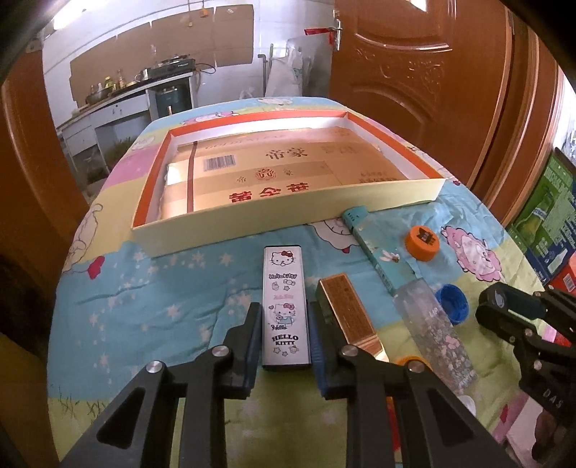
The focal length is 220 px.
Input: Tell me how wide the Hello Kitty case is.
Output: Approximately 2.3 cm.
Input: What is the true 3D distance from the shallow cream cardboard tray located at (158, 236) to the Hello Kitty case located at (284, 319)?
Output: Approximately 10.4 cm.
